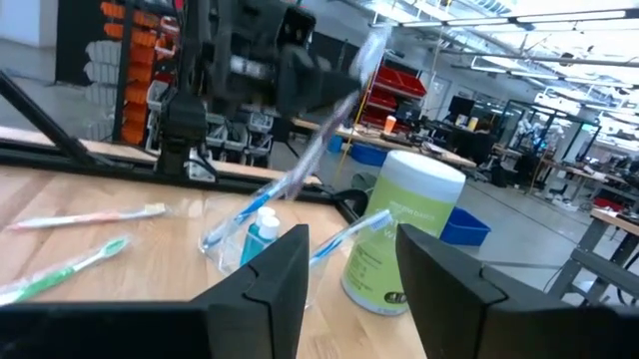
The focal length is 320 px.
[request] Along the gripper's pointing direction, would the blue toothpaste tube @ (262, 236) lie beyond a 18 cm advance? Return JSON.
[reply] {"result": true}
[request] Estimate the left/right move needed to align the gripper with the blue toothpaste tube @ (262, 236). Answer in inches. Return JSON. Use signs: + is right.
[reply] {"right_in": -3.3}
